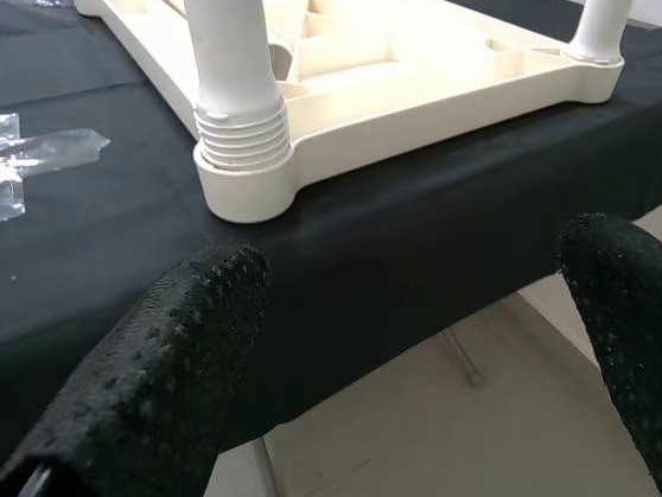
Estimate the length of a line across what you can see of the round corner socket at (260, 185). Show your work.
Actual size ≈ 5.5 cm
Edges: (201, 182), (297, 188)
Size in pixels = √((297 − 201)² + (188 − 182)²) = 96 px
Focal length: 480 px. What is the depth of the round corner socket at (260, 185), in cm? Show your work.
Depth = focal length × actual size ÷ size in pixels = 480 × 5.5 ÷ 96 = 27.5 cm
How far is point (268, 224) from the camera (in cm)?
28.4
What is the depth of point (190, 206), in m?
0.30
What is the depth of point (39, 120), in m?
0.37
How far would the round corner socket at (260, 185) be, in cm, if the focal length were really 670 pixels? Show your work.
Depth = focal length × actual size ÷ size in pixels = 670 × 5.5 ÷ 96 = 38.4 cm
